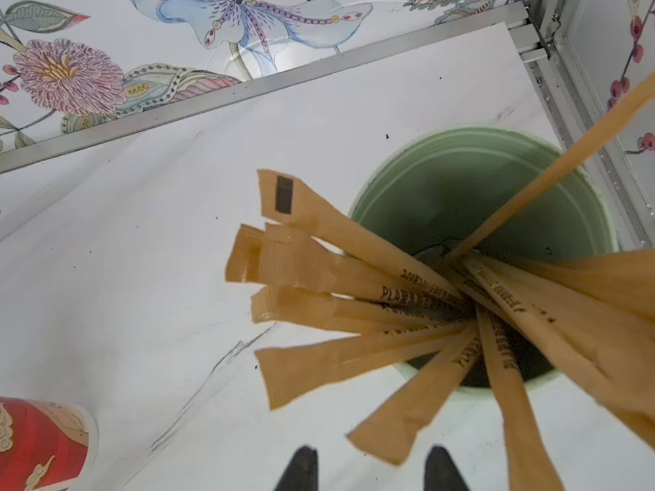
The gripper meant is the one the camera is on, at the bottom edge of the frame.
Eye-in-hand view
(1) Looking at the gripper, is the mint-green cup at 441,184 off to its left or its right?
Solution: right
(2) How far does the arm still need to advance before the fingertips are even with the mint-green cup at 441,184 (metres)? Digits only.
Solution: 0.135
